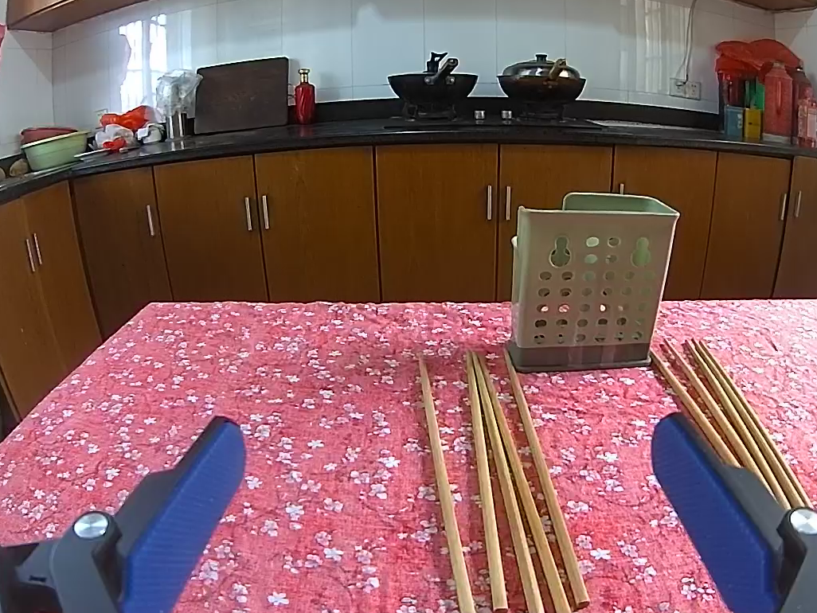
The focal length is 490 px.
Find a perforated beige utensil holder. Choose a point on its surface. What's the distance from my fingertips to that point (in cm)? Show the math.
Where the fingertips would meet: pixel (450, 413), depth ≈ 13.1 cm
Perforated beige utensil holder: pixel (588, 281), depth ≈ 38.1 cm
Forward = object depth - fingertip depth = 38.1 - 13.1 = 25.0 cm
Right of the fingertips ≈ 10.9 cm
Down from the fingertips ≈ -3.8 cm
Distance = sqrt(forward^2 + right^2 + down^2) = sqrt(25.0^2 + 10.9^2 + (-3.8)^2) = 27.5 cm
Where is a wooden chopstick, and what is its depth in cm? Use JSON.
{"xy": [521, 404], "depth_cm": 35.8}
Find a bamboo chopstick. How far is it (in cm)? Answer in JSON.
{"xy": [473, 389], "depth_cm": 37.7}
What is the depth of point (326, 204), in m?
1.45
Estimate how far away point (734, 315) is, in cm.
50.8
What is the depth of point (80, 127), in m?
1.75
